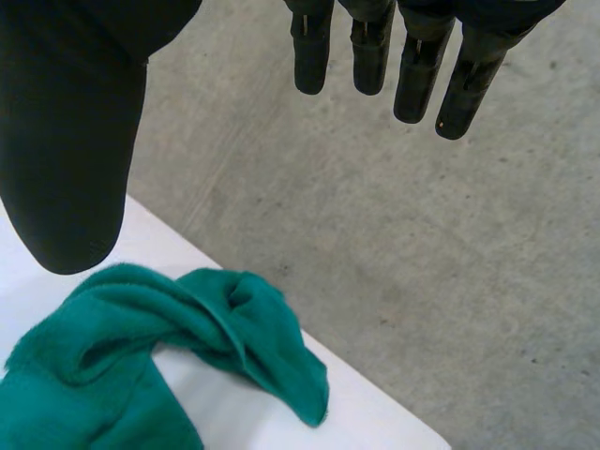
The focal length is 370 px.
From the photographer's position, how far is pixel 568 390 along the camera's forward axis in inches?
23.77

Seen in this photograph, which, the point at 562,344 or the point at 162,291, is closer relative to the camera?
the point at 162,291

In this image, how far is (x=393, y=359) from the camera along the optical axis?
2.193ft

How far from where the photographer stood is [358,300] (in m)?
0.670

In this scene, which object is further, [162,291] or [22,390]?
[162,291]

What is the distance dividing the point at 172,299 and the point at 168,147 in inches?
16.25

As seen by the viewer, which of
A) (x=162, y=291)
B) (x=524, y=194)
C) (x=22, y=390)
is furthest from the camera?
(x=524, y=194)

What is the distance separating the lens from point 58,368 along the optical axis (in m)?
0.328

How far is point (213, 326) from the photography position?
420mm

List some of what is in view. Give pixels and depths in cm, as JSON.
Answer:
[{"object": "towel", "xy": [140, 366], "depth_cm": 39.2}]

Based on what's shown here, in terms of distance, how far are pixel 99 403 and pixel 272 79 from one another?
54.9 cm

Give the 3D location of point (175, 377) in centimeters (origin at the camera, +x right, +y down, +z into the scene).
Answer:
(-14.0, 18.0, 42.5)

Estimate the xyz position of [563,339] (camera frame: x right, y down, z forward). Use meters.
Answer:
(0.436, 0.192, 0.596)

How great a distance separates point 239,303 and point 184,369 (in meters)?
0.128

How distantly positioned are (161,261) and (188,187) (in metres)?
0.170

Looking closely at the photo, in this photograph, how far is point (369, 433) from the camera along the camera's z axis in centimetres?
55.2

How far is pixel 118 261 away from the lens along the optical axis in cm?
54.4

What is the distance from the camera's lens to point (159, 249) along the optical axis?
64.2 centimetres
